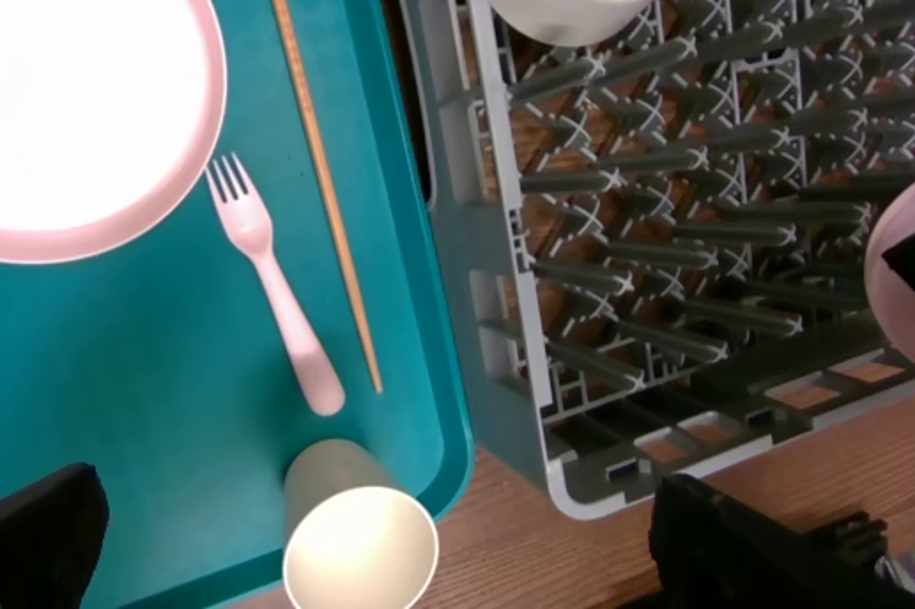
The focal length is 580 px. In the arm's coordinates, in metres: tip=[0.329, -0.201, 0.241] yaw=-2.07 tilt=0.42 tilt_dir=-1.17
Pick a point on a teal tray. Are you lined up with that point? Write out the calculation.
Teal tray: at (105, 362)
Going straight down, the gripper lands at: (264, 296)
Error right in the picture ≈ -0.085 m
Error up in the picture ≈ -0.035 m
Picture right, in the arm's axes = (cos(yaw), sin(yaw)) = (cos(-2.07), sin(-2.07)) = (-0.479, -0.878)
Picture up, in the arm's axes = (-sin(yaw), cos(yaw)) = (0.878, -0.479)
Move = error right × picture right + error up × picture up = -0.085 × (-0.479, -0.878) + (-0.035) × (0.878, -0.479) = (0.010, 0.091) m
Goal = tip + move = (0.329, -0.201) + (0.010, 0.091) = (0.339, -0.110) m
Length of the move = √(0.010² + 0.091²) = 0.092 m
Lined up (within 0.02 m)? 0.092 ≥ 0.02, so no
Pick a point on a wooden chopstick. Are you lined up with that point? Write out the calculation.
Wooden chopstick: at (326, 181)
Going straight down, the gripper lands at: (264, 296)
Error right in the picture ≈ 0.036 m
Error up in the picture ≈ 0.064 m
Picture right, in the arm's axes = (cos(yaw), sin(yaw)) = (cos(-2.07), sin(-2.07)) = (-0.479, -0.878)
Picture up, in the arm's axes = (-sin(yaw), cos(yaw)) = (0.878, -0.479)
Move = error right × picture right + error up × picture up = 0.036 × (-0.479, -0.878) + 0.064 × (0.878, -0.479) = (0.039, -0.062) m
Goal = tip + move = (0.329, -0.201) + (0.039, -0.062) = (0.368, -0.263) m
Length of the move = √(0.039² + (-0.062)²) = 0.073 m
Lined up (within 0.02 m)? 0.073 ≥ 0.02, so no
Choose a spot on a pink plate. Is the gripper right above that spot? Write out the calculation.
Pink plate: at (18, 87)
Going straight down, the gripper lands at: (264, 296)
Error right in the picture ≈ -0.117 m
Error up in the picture ≈ 0.106 m
Picture right, in the arm's axes = (cos(yaw), sin(yaw)) = (cos(-2.07), sin(-2.07)) = (-0.479, -0.878)
Picture up, in the arm's axes = (-sin(yaw), cos(yaw)) = (0.878, -0.479)
Move = error right × picture right + error up × picture up = -0.117 × (-0.479, -0.878) + 0.106 × (0.878, -0.479) = (0.149, 0.052) m
Goal = tip + move = (0.329, -0.201) + (0.149, 0.052) = (0.478, -0.149) m
Length of the move = √(0.149² + 0.052²) = 0.158 m
Lined up (within 0.02 m)? 0.158 ≥ 0.02, so no
